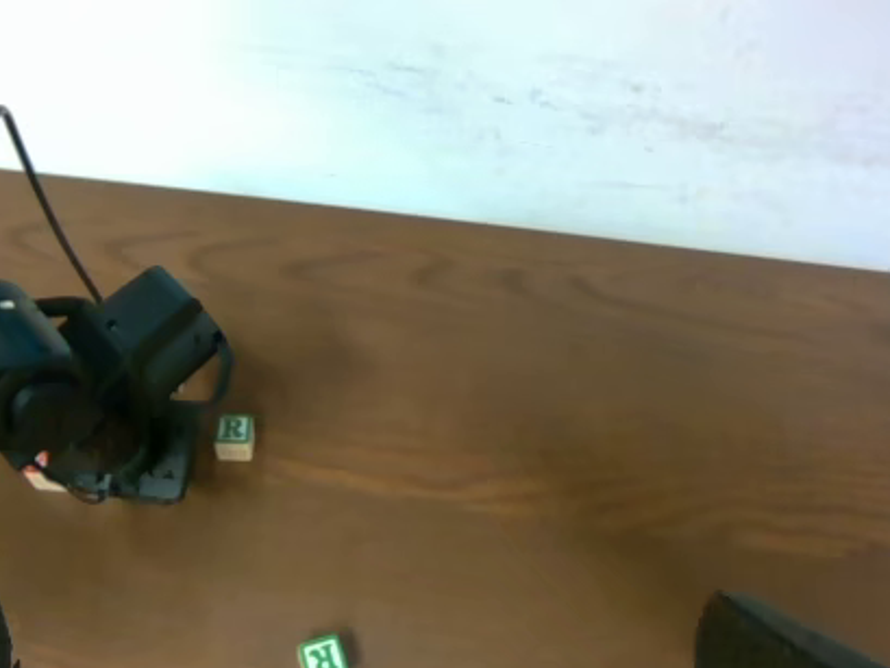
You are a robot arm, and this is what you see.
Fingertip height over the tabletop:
18.0 inches.
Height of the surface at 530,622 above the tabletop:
0.0 inches.
